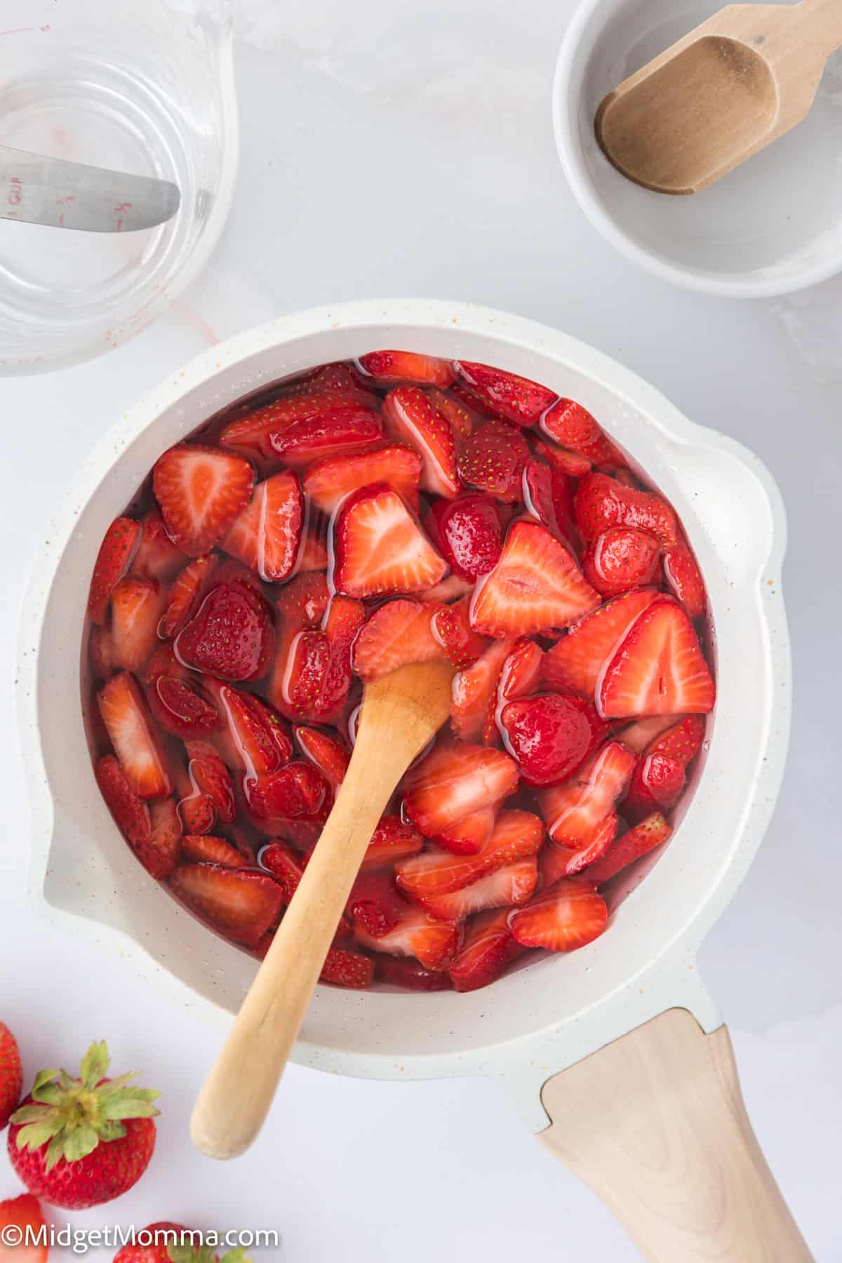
**Question:** Quick one: is the whole strawberry at (82, 1134) under 0.8 inches wide? Reply YES or NO.
**Answer:** NO

**Question:** Looking at this photo, what's the depth of the whole strawberry at (82, 1134)? [inches] A rough figure will do.
**Answer:** Approx. 17 inches

